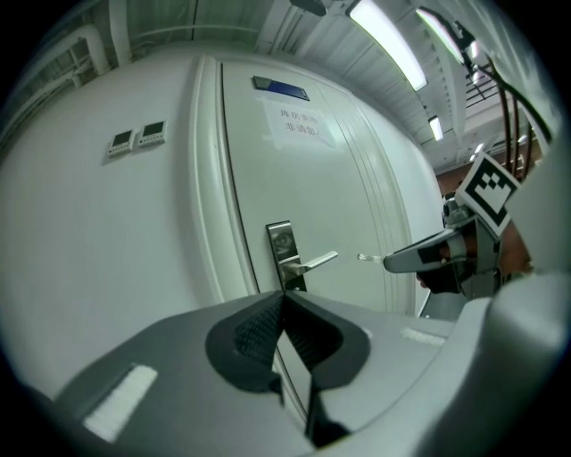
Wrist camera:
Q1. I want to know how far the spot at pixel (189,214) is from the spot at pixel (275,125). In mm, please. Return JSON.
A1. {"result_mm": 397}

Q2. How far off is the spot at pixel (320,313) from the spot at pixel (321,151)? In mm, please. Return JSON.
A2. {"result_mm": 546}

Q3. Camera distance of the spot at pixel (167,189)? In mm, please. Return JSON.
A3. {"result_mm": 255}

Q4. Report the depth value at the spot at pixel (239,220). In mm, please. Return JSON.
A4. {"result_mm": 321}

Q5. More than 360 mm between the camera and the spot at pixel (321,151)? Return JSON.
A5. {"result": true}

